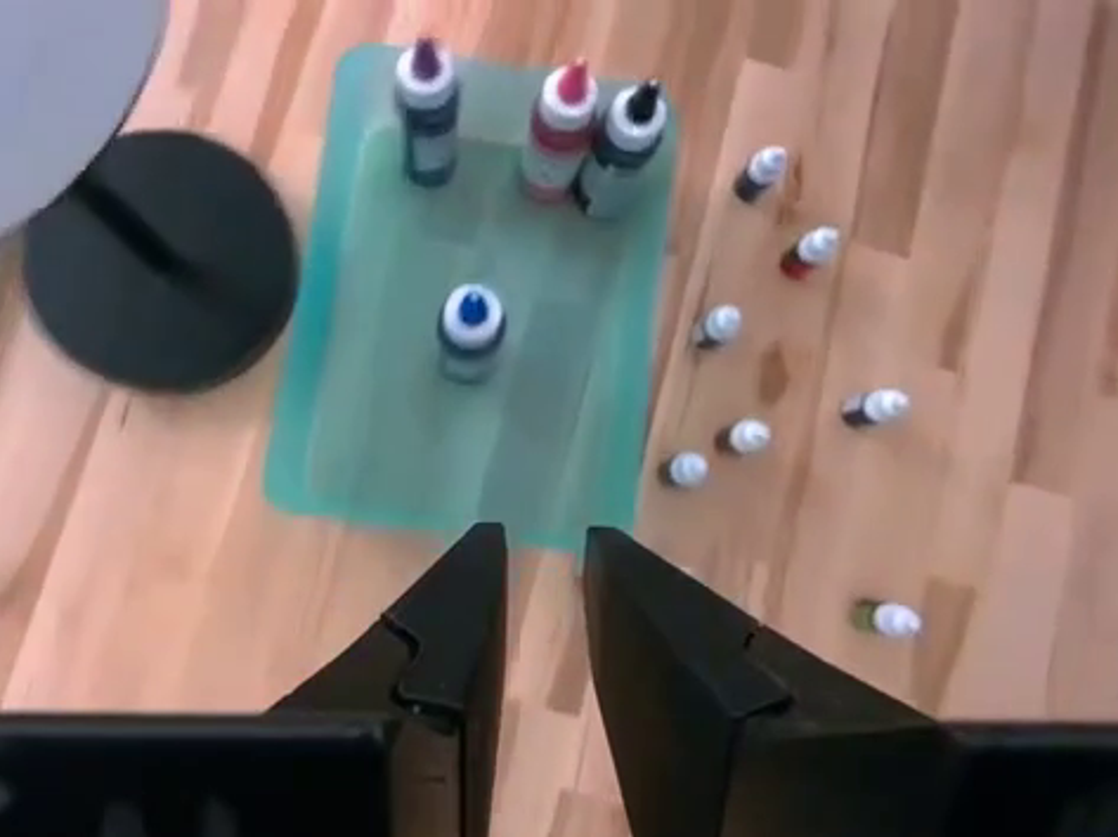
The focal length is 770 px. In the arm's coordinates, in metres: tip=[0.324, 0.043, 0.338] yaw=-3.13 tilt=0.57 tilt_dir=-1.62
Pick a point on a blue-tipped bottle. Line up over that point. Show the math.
Blue-tipped bottle: pixel (471, 327)
Spot straight below the gripper: (483, 598)
Offset right in the image ≈ -0.009 m
Offset up in the image ≈ 0.124 m
Image right, in the arm's axes = (cos(yaw), sin(yaw)) = (cos(-3.13), sin(-3.13)) = (-1.000, -0.012)
Image up, in the arm's axes = (-sin(yaw), cos(yaw)) = (0.012, -1.000)
Move = offset right * image right + offset up * image up = -0.009 * (-1.000, -0.012) + 0.124 * (0.012, -1.000) = (0.010, -0.124) m
Goal = tip + move = (0.324, 0.043) + (0.010, -0.124) = (0.334, -0.081) m
Length of the move = sqrt(0.010^2 + (-0.124)^2) = 0.124 m
Lined up before moving (within 0.02 m)? 0.124 >= 0.02, so no
